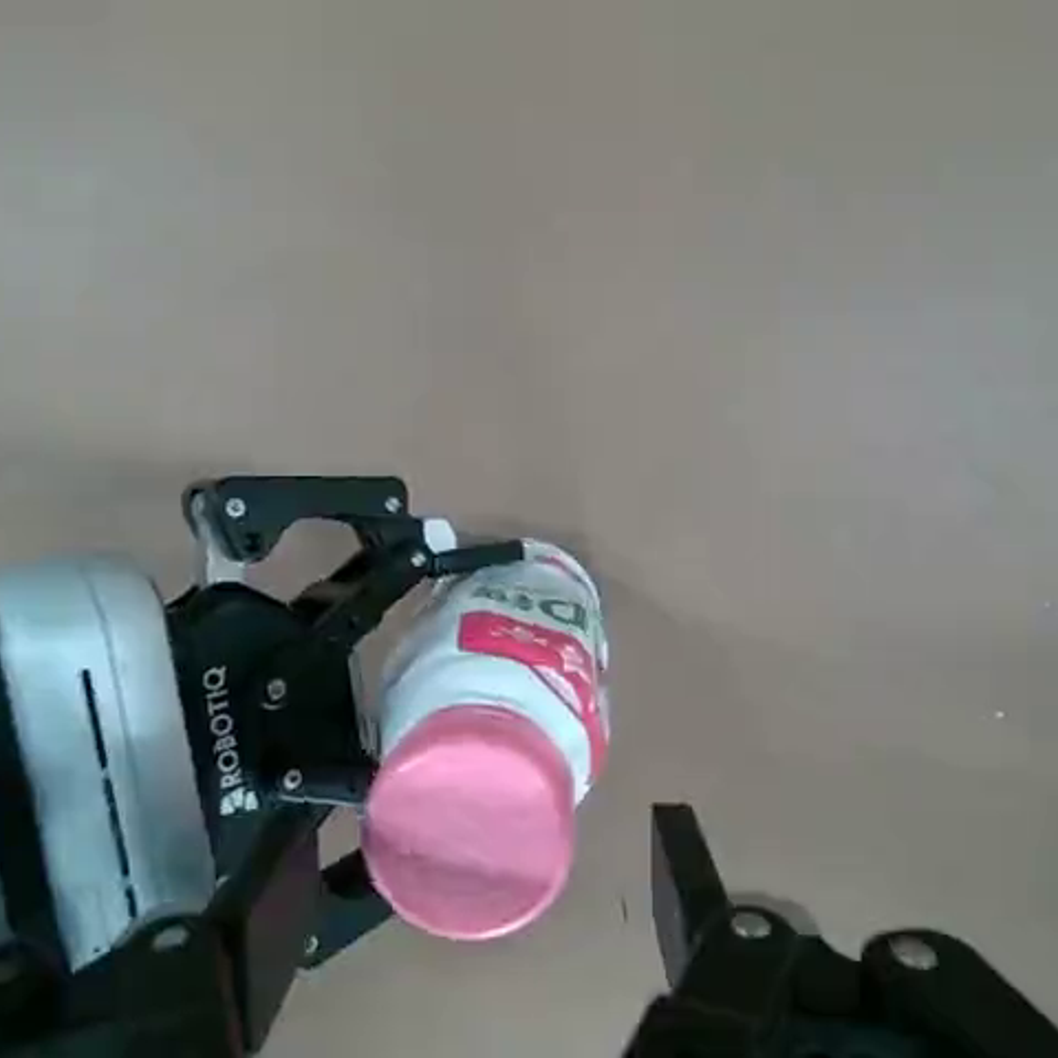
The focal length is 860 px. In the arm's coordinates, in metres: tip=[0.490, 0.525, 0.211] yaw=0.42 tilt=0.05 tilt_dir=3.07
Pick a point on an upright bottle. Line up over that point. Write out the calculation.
Upright bottle: at (492, 706)
Where the gripper would land: (489, 831)
Error right in the image ≈ -0.002 m
Error up in the image ≈ 0.017 m
Image right, in the arm's axes = (cos(yaw), sin(yaw)) = (cos(0.42), sin(0.42)) = (0.913, 0.408)
Image up, in the arm's axes = (-sin(yaw), cos(yaw)) = (-0.408, 0.913)
Move = error right * image right + error up * image up = -0.002 * (0.913, 0.408) + 0.017 * (-0.408, 0.913) = (-0.009, 0.015) m
Goal = tip + move = (0.490, 0.525) + (-0.009, 0.015) = (0.481, 0.540) m
Length of the move = sqrt((-0.009)^2 + 0.015^2) = 0.017 m
Already lined up (within 0.02 m)? 0.017 < 0.02, so yes
